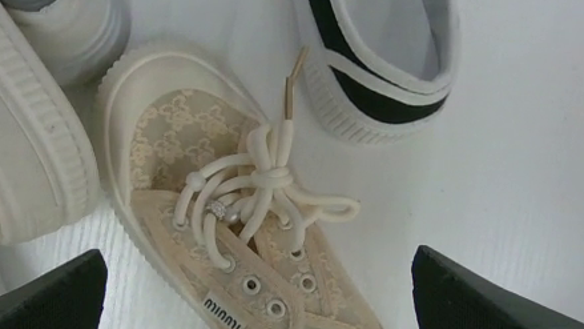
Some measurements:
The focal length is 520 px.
To avoid crossing, the arm entering from the image's right edge should take which object, the black-and-white shoe at (x=375, y=35) or the beige shoe at (x=213, y=205)?
Options: the beige shoe | the black-and-white shoe
Answer: the black-and-white shoe
In the camera's view, should the gripper head right or left to get from the beige shoe at (x=213, y=205) to the black-and-white shoe at (x=375, y=35)?
Options: left | right
Answer: right
After applying np.flipud to the image, which would appear higher, the black-and-white shoe at (x=375, y=35) or the beige shoe at (x=213, y=205)?
Options: the black-and-white shoe | the beige shoe
Answer: the beige shoe
